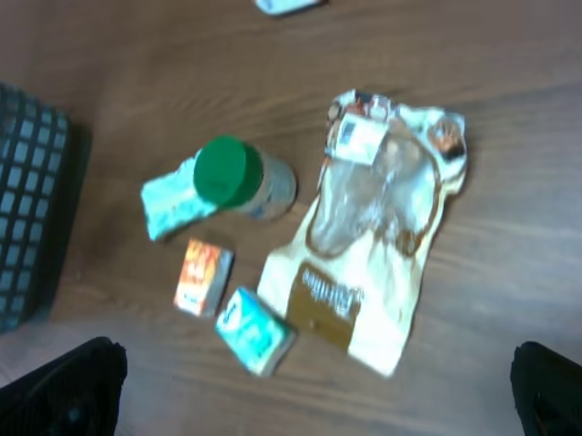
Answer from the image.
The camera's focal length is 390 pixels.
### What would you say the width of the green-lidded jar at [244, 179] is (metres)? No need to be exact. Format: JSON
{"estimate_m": 0.06}

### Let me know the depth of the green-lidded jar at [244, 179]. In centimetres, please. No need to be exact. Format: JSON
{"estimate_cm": 34}

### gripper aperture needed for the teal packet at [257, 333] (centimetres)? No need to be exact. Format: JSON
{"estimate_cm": 7}

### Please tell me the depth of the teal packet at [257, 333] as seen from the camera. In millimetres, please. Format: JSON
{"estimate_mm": 375}

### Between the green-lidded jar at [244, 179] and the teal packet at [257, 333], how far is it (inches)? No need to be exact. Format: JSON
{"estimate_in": 6}

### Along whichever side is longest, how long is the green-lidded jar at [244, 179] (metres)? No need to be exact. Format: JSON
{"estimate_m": 0.10}

